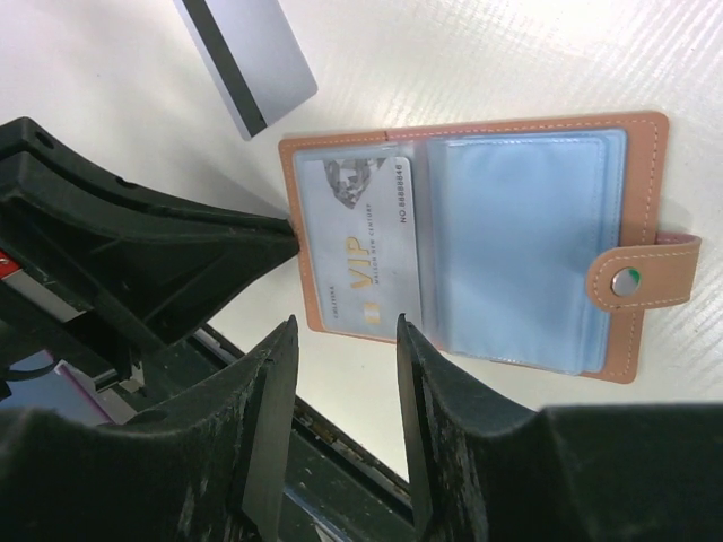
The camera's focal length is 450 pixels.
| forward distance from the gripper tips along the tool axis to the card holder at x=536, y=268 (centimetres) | 3.1 |
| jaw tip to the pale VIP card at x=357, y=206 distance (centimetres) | 7.3 |
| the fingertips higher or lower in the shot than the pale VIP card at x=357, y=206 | lower |
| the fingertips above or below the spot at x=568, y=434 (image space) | above |
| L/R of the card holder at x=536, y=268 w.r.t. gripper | right |
